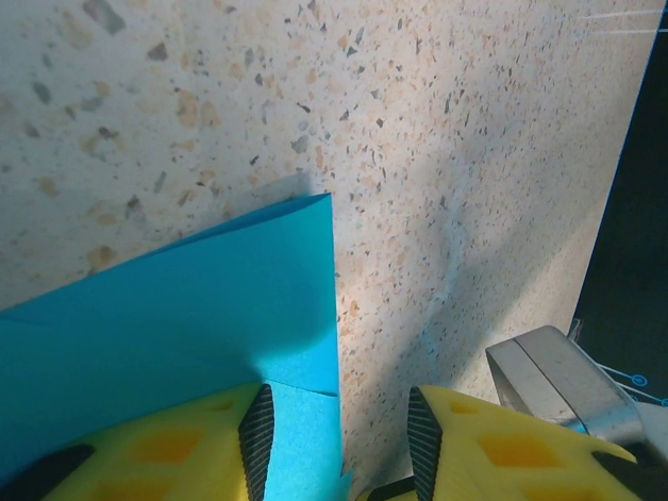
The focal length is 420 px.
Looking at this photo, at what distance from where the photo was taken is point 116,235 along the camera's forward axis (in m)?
0.062

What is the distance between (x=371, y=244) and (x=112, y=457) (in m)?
0.078

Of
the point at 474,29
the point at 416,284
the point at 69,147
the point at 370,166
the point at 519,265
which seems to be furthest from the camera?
the point at 519,265

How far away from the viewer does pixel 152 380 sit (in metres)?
0.072

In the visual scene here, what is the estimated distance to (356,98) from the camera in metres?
0.094

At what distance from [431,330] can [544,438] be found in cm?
10.4

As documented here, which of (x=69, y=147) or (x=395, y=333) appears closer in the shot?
(x=69, y=147)

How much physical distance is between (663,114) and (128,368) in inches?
22.44

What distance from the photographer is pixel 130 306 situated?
66 millimetres

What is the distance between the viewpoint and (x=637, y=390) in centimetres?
56.3

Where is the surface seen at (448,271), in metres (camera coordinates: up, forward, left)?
(-0.008, 0.164, -0.045)

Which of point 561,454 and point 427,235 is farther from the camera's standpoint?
point 427,235

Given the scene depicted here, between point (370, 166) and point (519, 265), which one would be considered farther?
point (519, 265)

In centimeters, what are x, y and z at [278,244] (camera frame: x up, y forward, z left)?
(0.1, 8.6, 1.1)

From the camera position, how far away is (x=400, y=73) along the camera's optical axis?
0.104 meters

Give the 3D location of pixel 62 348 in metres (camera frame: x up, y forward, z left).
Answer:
(-0.014, 0.060, 0.040)

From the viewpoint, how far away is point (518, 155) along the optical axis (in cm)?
18.8

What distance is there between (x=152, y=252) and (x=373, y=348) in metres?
0.086

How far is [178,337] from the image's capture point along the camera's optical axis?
0.074m

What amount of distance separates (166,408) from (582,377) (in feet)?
0.346

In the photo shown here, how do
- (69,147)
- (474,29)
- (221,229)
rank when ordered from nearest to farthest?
(69,147) < (221,229) < (474,29)

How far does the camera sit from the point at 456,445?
0.063m

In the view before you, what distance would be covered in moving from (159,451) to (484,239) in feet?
0.520
